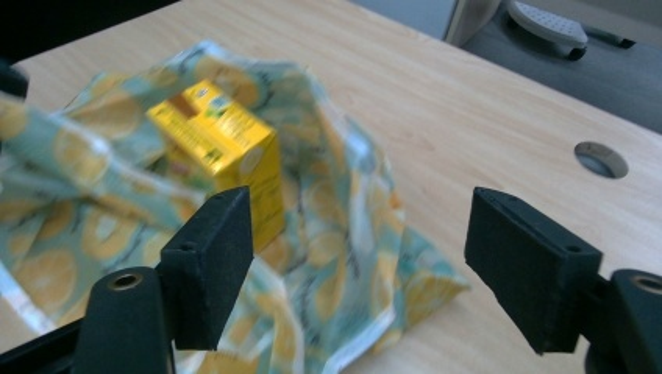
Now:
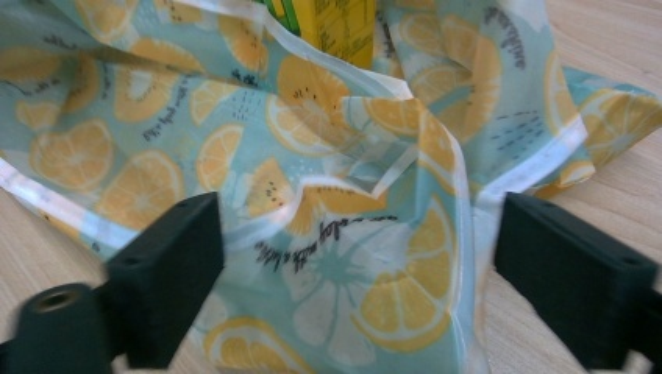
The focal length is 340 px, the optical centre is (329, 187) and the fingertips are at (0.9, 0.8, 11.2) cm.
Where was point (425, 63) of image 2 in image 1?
[320, 228]
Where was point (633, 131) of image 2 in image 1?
[442, 296]
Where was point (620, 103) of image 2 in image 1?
[430, 281]
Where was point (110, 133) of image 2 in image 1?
[75, 263]
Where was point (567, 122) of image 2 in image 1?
[383, 309]
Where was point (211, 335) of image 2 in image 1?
out of view
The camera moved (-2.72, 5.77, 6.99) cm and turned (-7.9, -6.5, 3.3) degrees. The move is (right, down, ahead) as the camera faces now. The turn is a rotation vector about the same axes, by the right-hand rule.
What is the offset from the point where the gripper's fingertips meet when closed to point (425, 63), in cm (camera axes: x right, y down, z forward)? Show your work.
In image 1: (320, 228)
Lens distortion: small
With the camera's turn undone = (320, 228) rotated by (7.9, 6.5, -3.3) degrees = (360, 180)
Disparity in y = 180 − 63 = 117 px
Pixels from centre = 180 − 187 = -7 px
Depth = (focal length × move down − pixels from centre × move ahead) ÷ disparity = (340 × 5.77 − (-7) × 6.99) ÷ 117 = (1961.8 − (-48.93)) ÷ 117 = 2010.73 ÷ 117 = 17.2 cm
Right of the camera = (x − centre x) × depth ÷ focal length = (425 − 329) × 17.2 ÷ 340 = 4.9 cm
Down from the camera = (y − centre y) × depth ÷ focal length = (63 − 187) × 17.2 ÷ 340 = -6.3 cm
Offset = (right, down, depth) − fingertips = (4.9, -6.3, 17.2) − (0.9, 0.8, 11.2) = (4.0, -7.1, 6.0) cm
Is that point where the fingertips would close? no
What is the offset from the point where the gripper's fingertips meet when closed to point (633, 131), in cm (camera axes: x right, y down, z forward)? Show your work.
In image 1: (442, 296)
Lens distortion: small
With the camera's turn undone = (442, 296) rotated by (7.9, 6.5, -3.3) degrees = (487, 242)
Disparity in x = 487 − 633 = -146 px
Pixels from centre = 487 − 329 = 158 px
Depth = (focal length × move right − pixels from centre × move ahead) ÷ disparity = (340 × (-2.72) − 158 × 6.99) ÷ (-146) = (-924.8 − 1104.42) ÷ (-146) = -2029.22 ÷ (-146) = 13.9 cm
Right of the camera ≈ 12.6 cm
Down from the camera ≈ -2.3 cm
Offset = (right, down, depth) − fingertips = (12.6, -2.3, 13.9) − (0.9, 0.8, 11.2) = (11.7, -3.1, 2.7) cm
Is that point where the fingertips would close? no
